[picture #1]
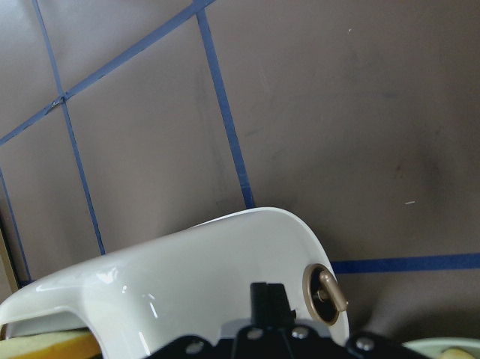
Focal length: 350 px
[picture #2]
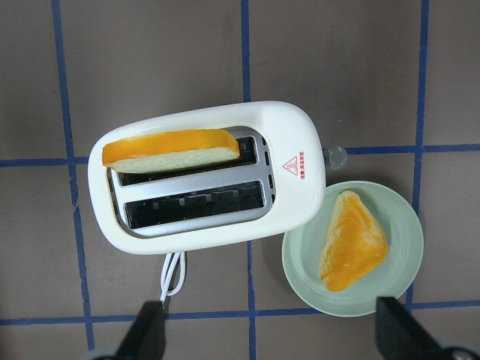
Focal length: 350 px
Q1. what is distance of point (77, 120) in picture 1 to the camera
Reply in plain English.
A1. Measured from the camera, point (77, 120) in picture 1 is 0.432 metres away.

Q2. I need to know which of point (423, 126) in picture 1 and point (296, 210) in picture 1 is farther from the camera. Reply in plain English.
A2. Between point (296, 210) in picture 1 and point (423, 126) in picture 1, the one that lies farther from the camera is point (296, 210) in picture 1.

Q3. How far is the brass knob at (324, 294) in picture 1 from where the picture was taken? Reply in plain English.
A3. The brass knob at (324, 294) in picture 1 is at a depth of 0.220 metres.

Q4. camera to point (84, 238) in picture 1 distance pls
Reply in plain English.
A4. The picture puts point (84, 238) in picture 1 at a depth of 0.470 metres.

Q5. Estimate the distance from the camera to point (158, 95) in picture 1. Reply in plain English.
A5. The range from the camera to point (158, 95) in picture 1 is 0.345 metres.

